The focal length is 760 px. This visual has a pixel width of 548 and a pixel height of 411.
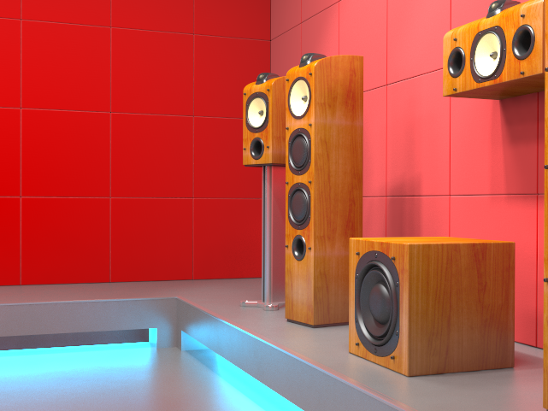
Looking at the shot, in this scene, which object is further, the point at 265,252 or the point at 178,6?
the point at 178,6

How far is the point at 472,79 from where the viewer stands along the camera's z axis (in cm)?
241

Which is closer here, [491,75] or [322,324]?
[491,75]

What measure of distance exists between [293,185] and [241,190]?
181 centimetres

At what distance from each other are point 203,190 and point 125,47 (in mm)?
971

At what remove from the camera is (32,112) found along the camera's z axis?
4.29m

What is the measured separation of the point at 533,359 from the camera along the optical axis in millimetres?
2282

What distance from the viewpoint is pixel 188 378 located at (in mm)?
3090

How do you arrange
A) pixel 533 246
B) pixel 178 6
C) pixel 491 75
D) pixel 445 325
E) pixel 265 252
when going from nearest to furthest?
pixel 445 325
pixel 491 75
pixel 533 246
pixel 265 252
pixel 178 6

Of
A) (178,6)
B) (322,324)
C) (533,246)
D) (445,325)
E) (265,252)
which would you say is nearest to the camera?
(445,325)

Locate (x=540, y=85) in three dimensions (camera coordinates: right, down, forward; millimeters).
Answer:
(813, -367, 2313)

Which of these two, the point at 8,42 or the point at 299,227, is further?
the point at 8,42

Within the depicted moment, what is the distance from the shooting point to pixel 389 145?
3375 millimetres

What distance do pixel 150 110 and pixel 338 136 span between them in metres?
1.94

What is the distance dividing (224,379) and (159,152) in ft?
6.11

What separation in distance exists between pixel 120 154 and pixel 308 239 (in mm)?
1959

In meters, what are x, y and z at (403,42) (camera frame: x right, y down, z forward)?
(0.56, -0.70, 3.26)

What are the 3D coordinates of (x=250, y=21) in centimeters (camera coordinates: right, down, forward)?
(-14, -115, 476)

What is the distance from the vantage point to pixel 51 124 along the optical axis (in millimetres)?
4333

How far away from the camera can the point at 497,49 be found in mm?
2324

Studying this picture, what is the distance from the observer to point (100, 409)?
262 centimetres

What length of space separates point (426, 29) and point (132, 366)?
1.90 m

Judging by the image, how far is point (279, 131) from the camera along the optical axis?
11.0 feet
